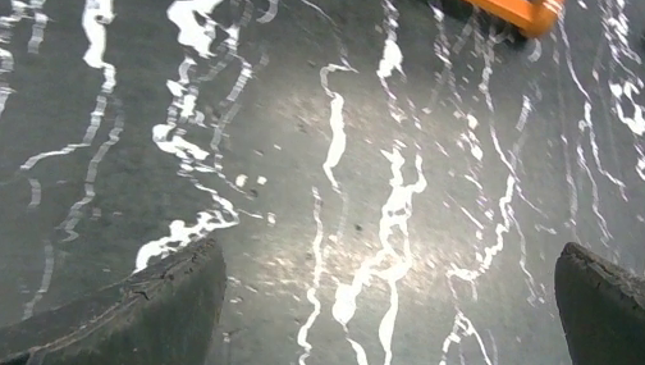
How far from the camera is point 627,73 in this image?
0.392 m

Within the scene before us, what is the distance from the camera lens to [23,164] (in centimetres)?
31.5

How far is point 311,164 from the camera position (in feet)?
1.105

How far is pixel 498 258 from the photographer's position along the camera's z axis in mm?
336

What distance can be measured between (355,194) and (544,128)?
0.144 m

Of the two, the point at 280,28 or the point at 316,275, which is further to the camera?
the point at 280,28

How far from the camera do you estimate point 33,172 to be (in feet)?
1.032

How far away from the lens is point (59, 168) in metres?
0.317

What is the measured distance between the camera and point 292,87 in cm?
34.9

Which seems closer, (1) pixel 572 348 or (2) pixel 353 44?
(1) pixel 572 348

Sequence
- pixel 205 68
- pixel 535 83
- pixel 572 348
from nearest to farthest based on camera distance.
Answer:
pixel 572 348
pixel 205 68
pixel 535 83

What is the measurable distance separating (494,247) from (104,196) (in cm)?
22.8

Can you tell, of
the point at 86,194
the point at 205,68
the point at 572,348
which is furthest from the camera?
the point at 205,68

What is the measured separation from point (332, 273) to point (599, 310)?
0.218 m

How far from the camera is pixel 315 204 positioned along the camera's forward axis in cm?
33.0

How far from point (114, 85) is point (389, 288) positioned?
0.645 ft

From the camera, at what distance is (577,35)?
395 millimetres

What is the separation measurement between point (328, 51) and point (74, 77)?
0.148m

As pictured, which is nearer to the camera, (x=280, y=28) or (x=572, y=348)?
(x=572, y=348)

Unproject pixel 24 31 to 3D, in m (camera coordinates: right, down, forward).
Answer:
(-0.166, -0.085, 0.336)

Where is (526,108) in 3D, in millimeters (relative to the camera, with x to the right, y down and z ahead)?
(142, -52, 370)

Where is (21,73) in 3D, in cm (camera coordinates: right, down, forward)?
(-16.4, -6.0, 32.9)

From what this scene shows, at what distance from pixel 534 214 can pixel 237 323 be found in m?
0.196
